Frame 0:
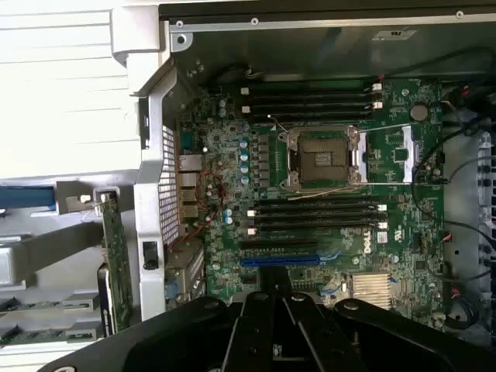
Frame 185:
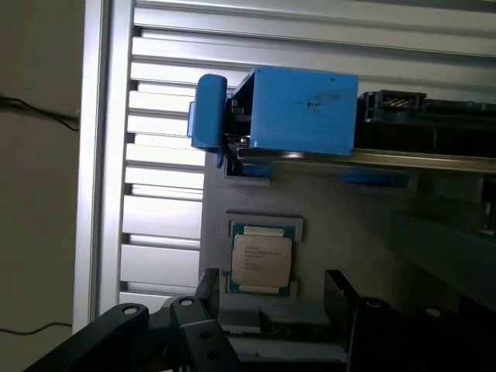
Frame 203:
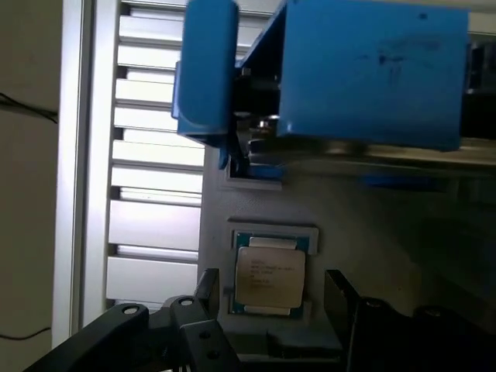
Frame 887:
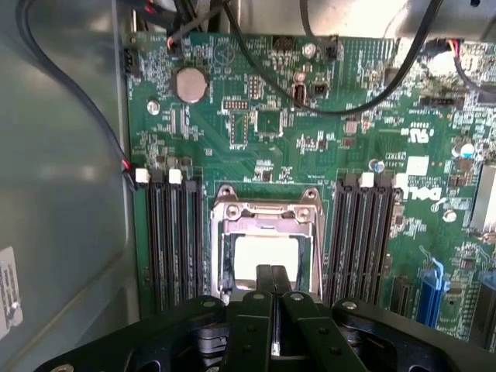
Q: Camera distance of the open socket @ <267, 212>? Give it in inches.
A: about 8 inches
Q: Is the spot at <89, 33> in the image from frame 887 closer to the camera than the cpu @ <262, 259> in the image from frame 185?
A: yep
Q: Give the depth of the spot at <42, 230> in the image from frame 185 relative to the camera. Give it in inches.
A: about 42 inches
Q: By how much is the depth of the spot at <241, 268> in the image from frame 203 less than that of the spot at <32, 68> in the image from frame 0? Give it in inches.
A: 7 inches
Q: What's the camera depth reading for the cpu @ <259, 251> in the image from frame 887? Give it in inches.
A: about 8 inches
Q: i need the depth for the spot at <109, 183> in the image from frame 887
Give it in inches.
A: about 7 inches
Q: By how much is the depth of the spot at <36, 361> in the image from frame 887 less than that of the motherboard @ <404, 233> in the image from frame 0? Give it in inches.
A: 10 inches
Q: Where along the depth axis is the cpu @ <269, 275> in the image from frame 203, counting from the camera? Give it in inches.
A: about 7 inches
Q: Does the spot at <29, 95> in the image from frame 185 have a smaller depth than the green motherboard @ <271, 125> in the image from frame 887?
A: nope
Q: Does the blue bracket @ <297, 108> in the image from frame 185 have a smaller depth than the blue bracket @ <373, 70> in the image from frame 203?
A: nope
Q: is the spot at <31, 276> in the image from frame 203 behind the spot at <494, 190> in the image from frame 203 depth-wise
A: yep
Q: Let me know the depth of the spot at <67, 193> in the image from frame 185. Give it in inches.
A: about 41 inches
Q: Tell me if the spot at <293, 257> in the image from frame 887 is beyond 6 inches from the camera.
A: yep
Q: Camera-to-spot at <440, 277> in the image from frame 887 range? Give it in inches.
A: about 8 inches
